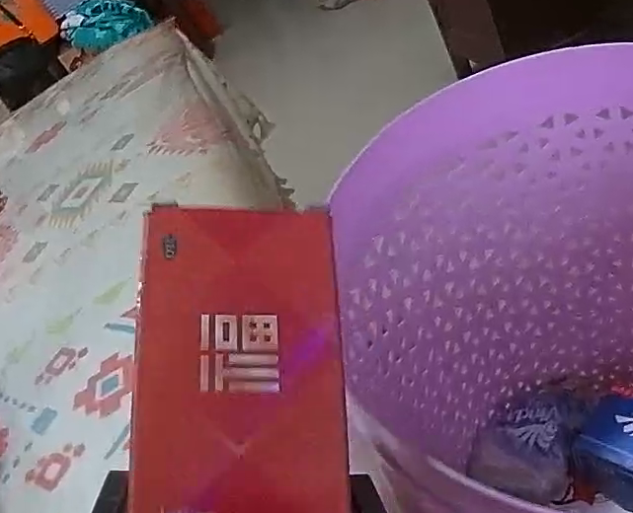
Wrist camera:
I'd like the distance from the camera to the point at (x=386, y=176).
~23.5 centimeters
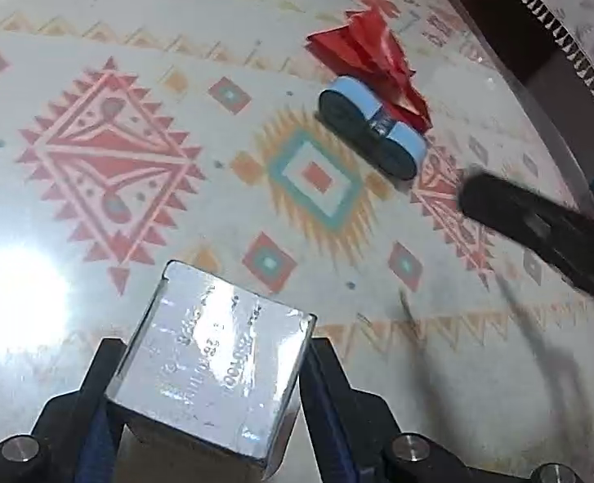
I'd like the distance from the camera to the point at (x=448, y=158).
~30.0 centimeters
